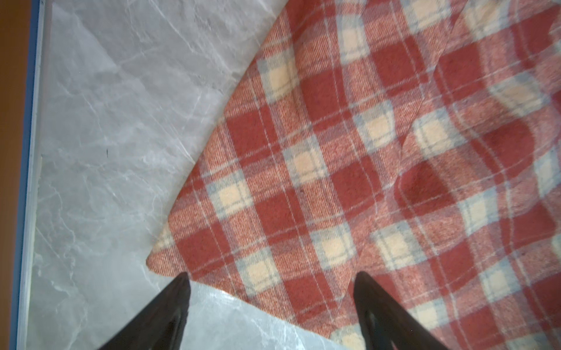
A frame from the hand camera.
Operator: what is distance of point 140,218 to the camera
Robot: 234 mm.
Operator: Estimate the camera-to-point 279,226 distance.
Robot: 231 mm.
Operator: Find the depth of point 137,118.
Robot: 227 mm.
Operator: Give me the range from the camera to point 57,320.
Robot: 241 mm.
